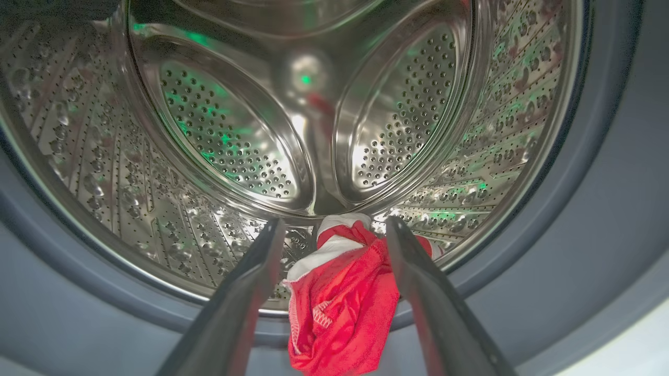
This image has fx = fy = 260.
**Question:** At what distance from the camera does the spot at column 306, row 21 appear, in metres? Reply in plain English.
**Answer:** In this image, the depth of the spot at column 306, row 21 is roughly 0.319m.

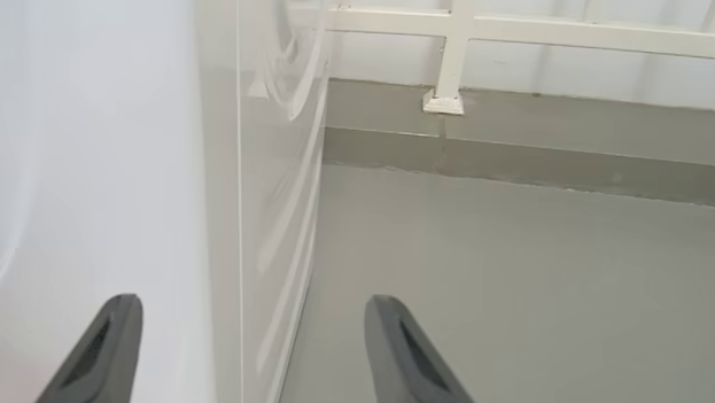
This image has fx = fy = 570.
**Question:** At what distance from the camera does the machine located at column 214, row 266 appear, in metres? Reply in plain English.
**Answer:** In this image, the depth of the machine located at column 214, row 266 is roughly 0.251m.

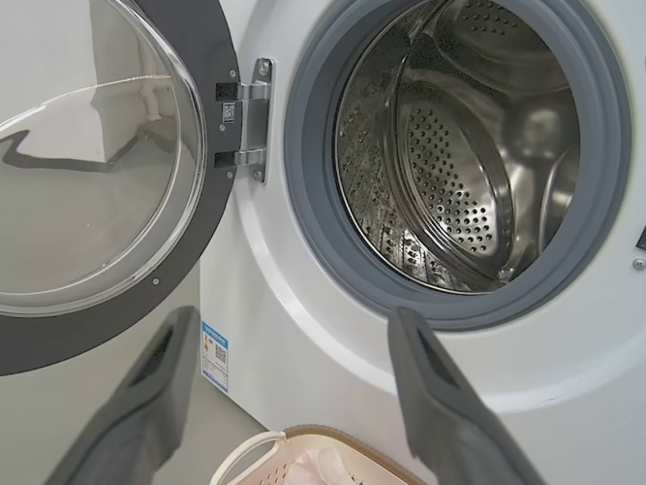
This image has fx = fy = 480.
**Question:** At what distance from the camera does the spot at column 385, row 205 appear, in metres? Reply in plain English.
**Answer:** In this image, the depth of the spot at column 385, row 205 is roughly 0.870m.

